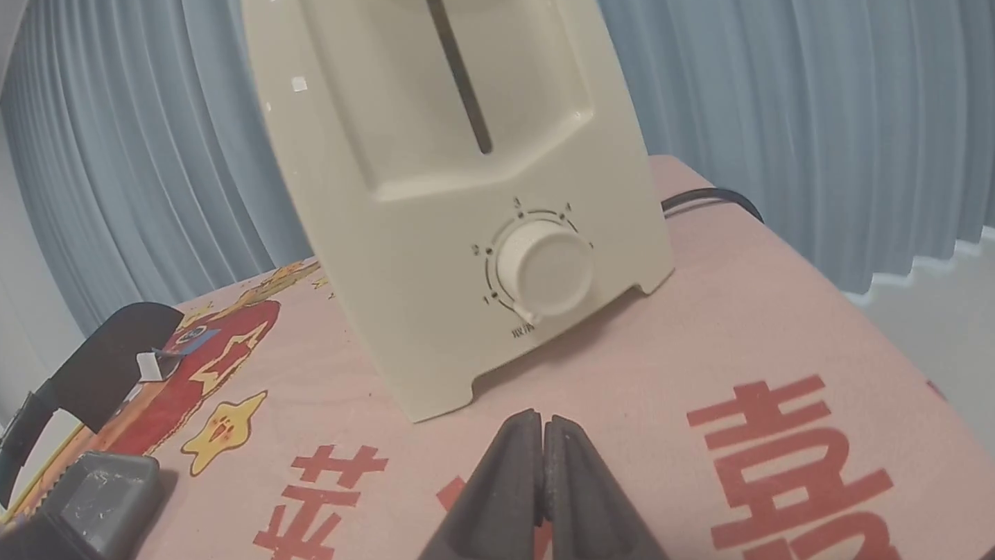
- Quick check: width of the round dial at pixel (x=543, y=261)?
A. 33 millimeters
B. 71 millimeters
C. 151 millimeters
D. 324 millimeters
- A
